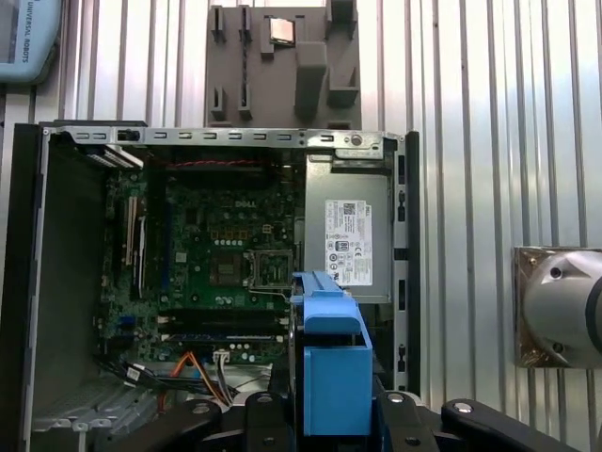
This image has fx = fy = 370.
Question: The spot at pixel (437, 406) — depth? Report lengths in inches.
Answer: It's about 19.3 inches away.

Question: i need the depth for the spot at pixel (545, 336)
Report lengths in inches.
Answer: I'd say 18.3 inches.

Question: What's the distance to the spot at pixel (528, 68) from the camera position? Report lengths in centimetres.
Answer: Roughly 52.7 centimetres from the viewpoint.

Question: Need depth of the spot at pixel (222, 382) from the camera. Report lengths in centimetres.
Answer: 41.7 centimetres.

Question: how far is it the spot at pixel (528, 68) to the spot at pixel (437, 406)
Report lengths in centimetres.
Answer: Somewhere around 48.7 centimetres.

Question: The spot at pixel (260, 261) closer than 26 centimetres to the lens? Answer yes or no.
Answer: no

